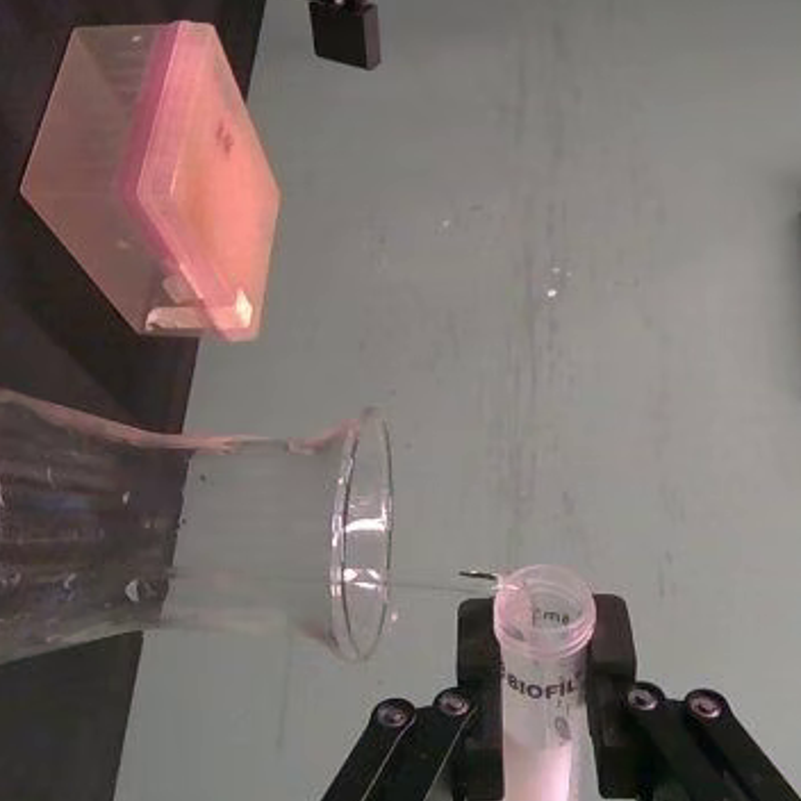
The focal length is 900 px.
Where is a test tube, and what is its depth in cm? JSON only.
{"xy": [542, 604], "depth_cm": 15.2}
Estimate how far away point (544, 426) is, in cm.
81.9
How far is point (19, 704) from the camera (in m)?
0.32
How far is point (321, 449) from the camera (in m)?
0.15
